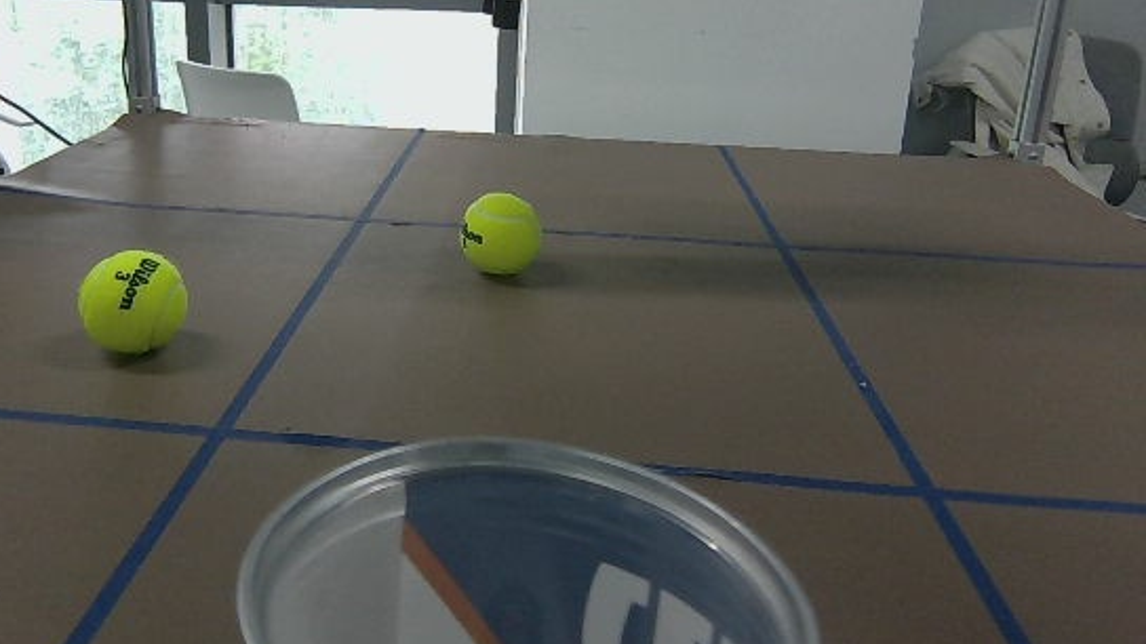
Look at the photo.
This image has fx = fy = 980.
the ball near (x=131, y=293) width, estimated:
6.7 centimeters
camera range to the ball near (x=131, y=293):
63.2 centimeters
